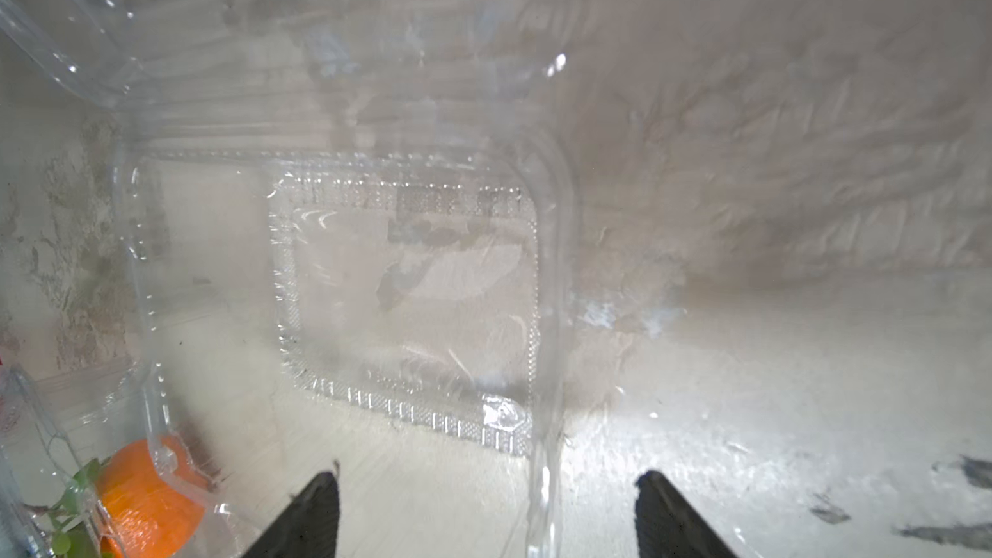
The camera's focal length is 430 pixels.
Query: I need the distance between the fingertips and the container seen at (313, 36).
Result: Roughly 6.9 in
